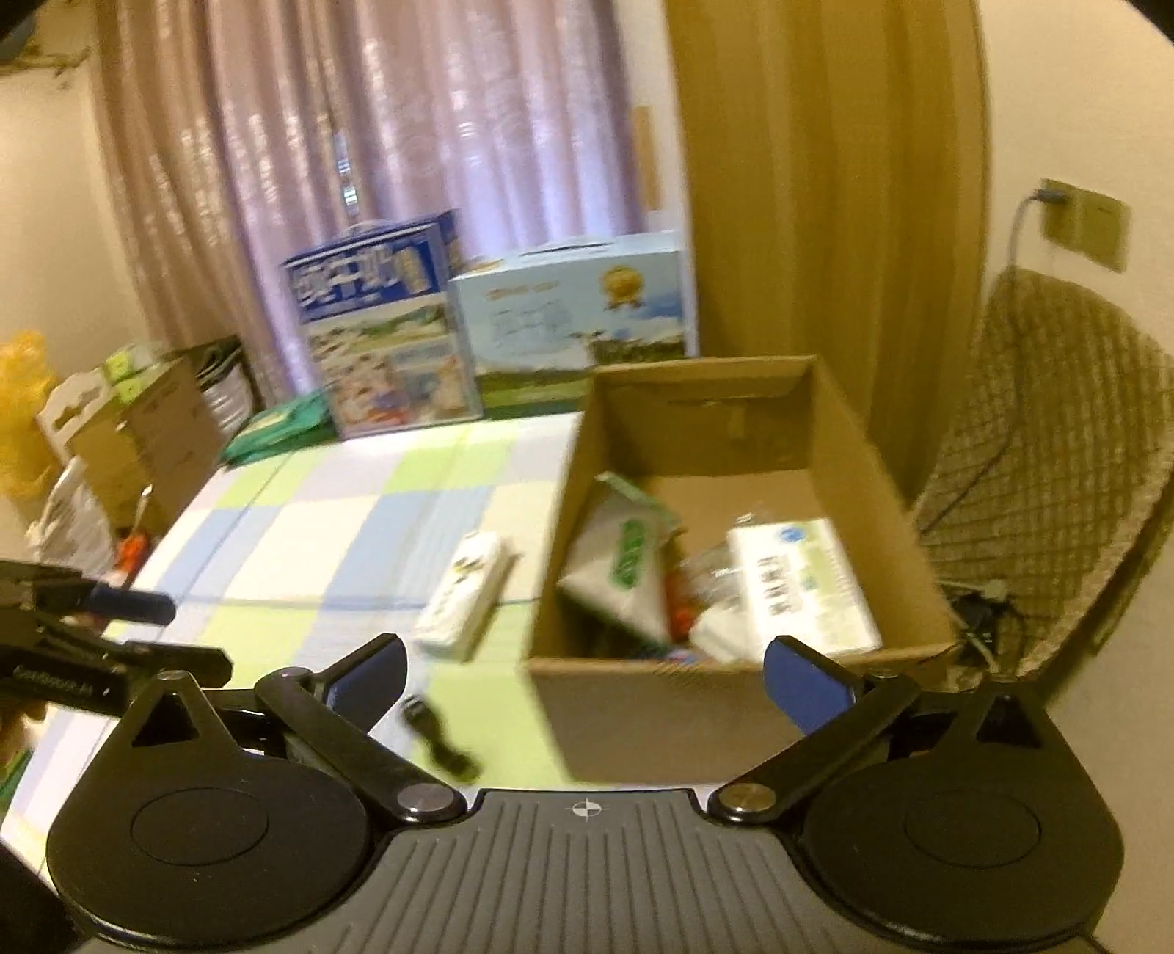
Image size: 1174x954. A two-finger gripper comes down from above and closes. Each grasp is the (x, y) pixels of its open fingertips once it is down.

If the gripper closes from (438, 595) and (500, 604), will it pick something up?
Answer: Yes

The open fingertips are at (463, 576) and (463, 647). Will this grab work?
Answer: No

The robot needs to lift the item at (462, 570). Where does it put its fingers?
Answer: [[434, 581], [512, 608]]

